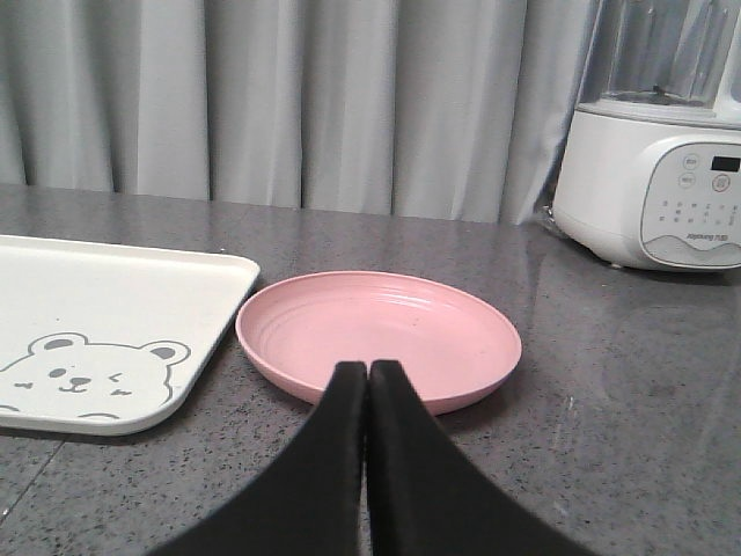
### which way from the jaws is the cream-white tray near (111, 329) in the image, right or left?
Left.

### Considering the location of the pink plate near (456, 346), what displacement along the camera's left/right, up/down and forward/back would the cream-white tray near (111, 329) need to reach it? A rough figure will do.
Right: 25 cm, then down: 1 cm, then forward: 1 cm.

